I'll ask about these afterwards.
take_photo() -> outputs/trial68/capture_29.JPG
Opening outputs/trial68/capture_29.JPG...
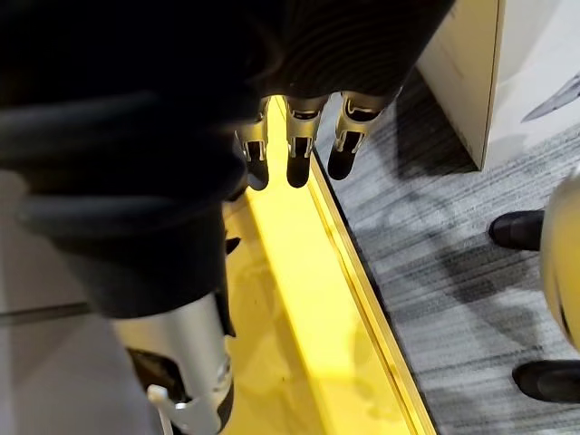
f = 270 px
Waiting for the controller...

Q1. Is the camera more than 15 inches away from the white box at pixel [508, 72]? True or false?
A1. false

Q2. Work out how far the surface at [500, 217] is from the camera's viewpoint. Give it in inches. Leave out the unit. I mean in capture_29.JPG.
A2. 18.5

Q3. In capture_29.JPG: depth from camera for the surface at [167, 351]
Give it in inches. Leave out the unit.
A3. 2.7

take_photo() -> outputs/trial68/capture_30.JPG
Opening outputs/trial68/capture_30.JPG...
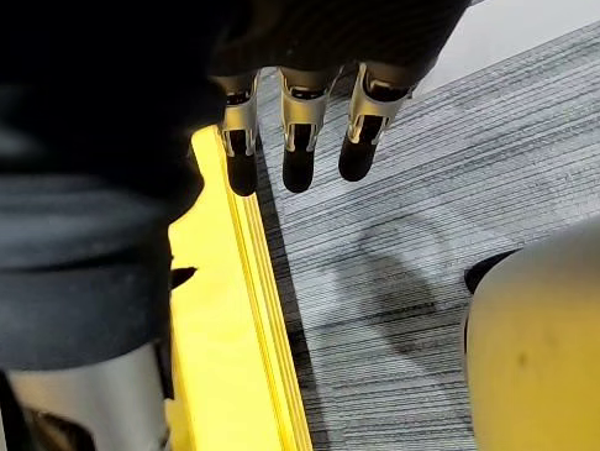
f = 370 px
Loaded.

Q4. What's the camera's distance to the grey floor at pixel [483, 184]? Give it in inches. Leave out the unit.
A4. 20.8

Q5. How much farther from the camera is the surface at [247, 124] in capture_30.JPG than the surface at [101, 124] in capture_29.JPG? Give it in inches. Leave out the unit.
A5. 4.0

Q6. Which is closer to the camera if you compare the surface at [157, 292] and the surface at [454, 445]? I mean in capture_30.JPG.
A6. surface at [157, 292]

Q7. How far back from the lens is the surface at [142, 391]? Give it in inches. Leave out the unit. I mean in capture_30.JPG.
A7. 2.7

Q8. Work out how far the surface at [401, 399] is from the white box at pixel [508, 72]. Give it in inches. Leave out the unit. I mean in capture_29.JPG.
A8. 16.1

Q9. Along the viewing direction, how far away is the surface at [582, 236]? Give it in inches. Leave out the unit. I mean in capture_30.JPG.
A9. 4.9

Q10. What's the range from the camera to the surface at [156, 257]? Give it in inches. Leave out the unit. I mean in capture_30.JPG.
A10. 2.5

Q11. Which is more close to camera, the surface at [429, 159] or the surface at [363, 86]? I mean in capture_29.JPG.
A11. surface at [363, 86]

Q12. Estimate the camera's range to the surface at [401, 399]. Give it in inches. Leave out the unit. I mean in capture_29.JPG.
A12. 15.3

